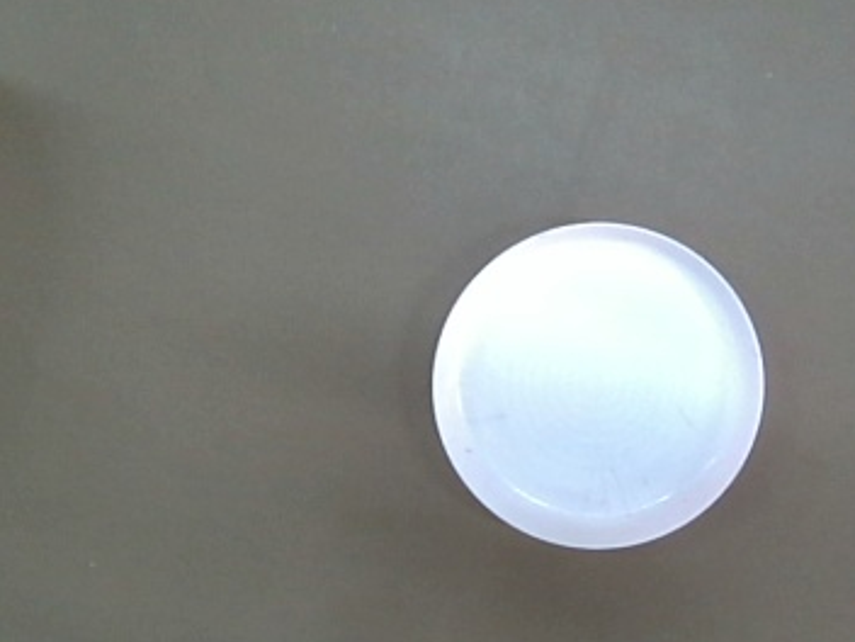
- the depth at the white plate at (596, 373)? In centimeters, please. Roughly is fine.
= 54
- Not the length, the width: how wide is the white plate at (596, 373)? In centimeters, please. Roughly is fine.
= 19
